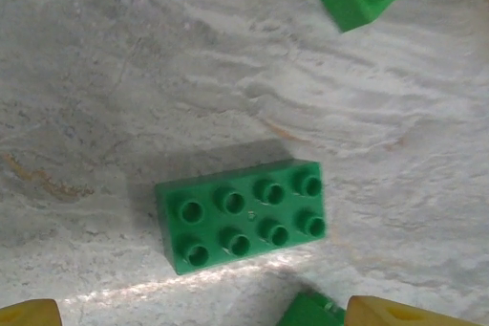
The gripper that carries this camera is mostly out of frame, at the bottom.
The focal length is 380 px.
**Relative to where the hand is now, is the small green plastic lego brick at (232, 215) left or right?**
right

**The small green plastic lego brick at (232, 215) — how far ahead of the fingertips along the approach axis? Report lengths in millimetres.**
around 47 millimetres

